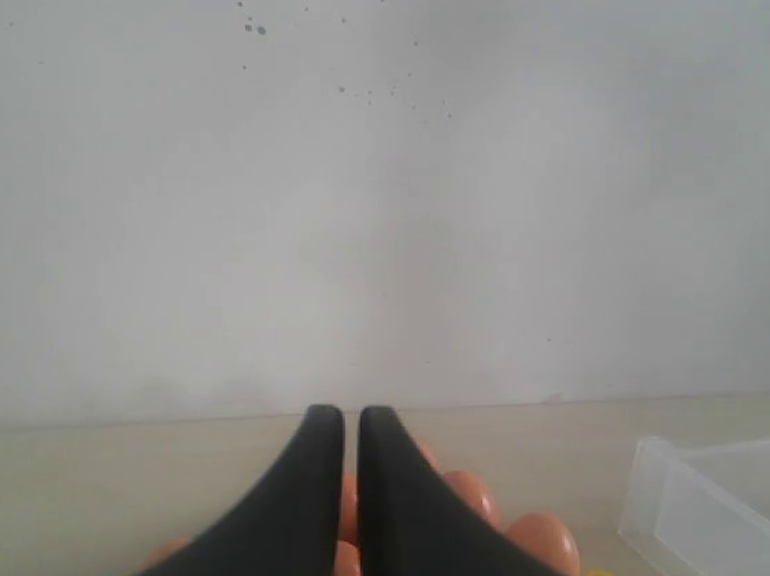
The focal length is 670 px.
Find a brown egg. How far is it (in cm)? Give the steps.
Pixel: (539, 534)
Endpoints: (517, 518), (579, 559)
Apparent size = sqrt((579 - 517)**2 + (559 - 518)**2) = 74 px
Real size ~ 3.5 cm
Depth = focal length * real size / apparent size = 670 * 3.5 / 74 = 31.7 cm
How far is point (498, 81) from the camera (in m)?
0.539
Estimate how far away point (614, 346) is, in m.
0.651
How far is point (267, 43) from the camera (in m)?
0.497
